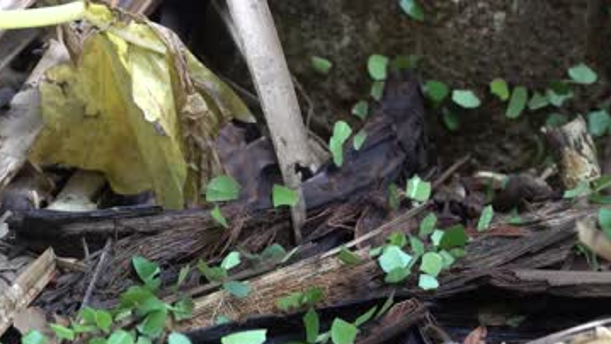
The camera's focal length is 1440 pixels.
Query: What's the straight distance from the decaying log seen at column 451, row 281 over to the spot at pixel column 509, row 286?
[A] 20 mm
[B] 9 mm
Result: A
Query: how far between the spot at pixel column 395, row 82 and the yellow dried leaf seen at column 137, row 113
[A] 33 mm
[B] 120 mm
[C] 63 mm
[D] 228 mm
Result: B
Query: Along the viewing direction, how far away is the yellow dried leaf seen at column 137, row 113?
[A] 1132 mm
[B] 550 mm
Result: B
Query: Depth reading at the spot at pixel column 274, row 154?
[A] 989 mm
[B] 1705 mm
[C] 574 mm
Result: C
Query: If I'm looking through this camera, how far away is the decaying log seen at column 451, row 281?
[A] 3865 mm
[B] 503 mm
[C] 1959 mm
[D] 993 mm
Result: B
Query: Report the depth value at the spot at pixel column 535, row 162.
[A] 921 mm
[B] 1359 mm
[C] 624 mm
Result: C
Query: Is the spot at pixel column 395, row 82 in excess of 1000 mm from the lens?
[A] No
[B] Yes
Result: A
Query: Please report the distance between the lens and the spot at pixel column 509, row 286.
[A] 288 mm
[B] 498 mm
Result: B
